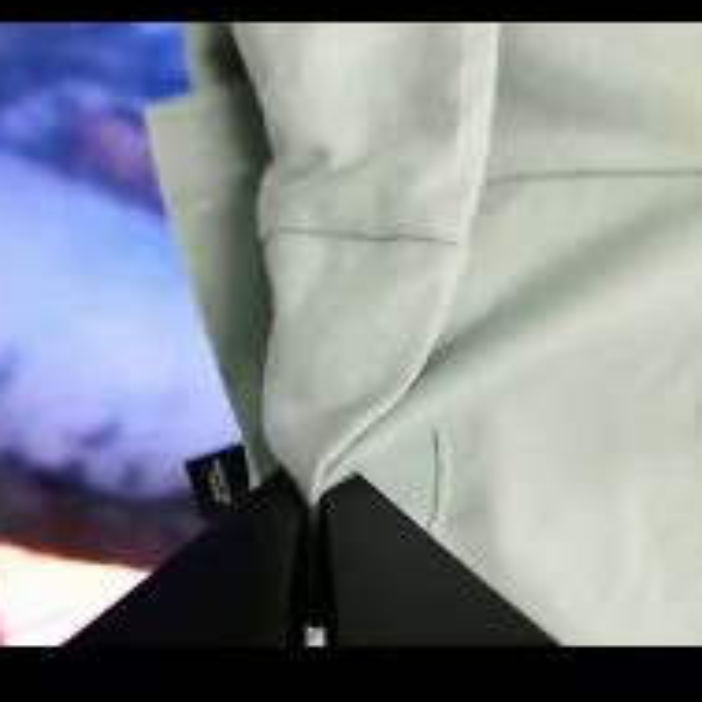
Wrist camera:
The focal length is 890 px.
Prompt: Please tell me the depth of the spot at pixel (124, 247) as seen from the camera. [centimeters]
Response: 22

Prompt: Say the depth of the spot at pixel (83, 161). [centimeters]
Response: 22

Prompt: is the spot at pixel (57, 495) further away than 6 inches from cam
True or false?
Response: True.

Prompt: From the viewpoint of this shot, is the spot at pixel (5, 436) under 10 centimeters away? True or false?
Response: False.

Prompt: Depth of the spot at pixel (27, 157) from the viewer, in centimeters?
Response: 21

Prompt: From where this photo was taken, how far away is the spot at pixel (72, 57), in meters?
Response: 0.21

